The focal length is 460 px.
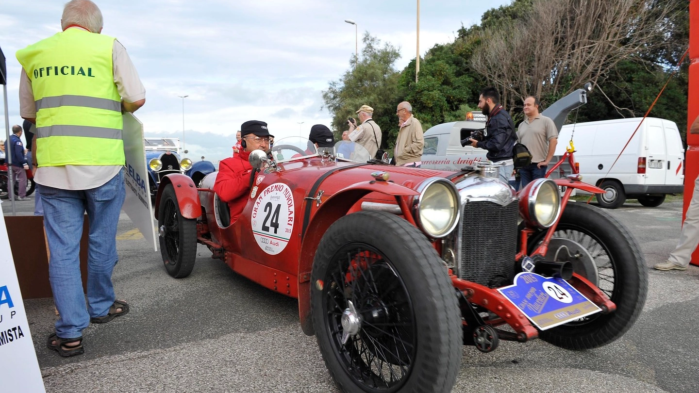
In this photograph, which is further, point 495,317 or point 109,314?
point 109,314

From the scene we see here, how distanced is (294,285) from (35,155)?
1.74 meters

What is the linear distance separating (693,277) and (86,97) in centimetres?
518

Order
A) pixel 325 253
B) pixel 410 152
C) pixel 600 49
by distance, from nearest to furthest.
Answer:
pixel 325 253, pixel 410 152, pixel 600 49

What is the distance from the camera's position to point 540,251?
2426 millimetres

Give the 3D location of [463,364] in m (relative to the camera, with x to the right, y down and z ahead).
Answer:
(0.61, 0.89, 2.44)

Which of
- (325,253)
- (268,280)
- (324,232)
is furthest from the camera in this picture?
(268,280)

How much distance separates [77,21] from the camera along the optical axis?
274 centimetres

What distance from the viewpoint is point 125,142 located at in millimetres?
3400

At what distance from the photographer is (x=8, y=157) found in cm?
410

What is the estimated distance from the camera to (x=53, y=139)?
2.62 meters

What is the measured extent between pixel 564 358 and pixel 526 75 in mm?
18660

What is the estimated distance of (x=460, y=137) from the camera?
10.2m

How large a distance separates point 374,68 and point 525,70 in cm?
1621

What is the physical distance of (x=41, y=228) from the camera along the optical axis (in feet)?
10.5

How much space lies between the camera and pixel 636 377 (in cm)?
232

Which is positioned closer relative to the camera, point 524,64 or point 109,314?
point 109,314

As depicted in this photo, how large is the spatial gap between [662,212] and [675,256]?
5.82 metres

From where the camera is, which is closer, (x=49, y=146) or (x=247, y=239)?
(x=49, y=146)

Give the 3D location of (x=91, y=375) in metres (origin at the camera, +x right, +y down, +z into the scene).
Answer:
(-1.32, 0.92, 2.36)

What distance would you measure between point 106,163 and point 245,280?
1.78 m

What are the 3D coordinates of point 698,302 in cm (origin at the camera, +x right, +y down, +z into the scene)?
(270, 82, 356)

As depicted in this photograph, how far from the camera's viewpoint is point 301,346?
270cm
